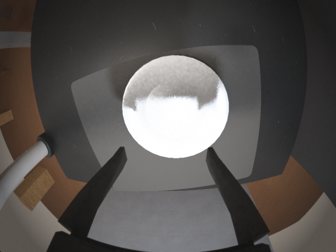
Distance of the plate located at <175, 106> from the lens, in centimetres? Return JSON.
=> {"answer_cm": 25.0}
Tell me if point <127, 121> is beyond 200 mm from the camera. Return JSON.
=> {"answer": true}
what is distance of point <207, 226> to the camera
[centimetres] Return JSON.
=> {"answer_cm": 43.9}
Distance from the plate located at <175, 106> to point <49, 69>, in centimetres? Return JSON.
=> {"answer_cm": 35.4}
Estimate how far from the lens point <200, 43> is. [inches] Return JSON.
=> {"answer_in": 8.0}
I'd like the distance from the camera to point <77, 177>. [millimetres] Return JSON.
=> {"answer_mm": 374}
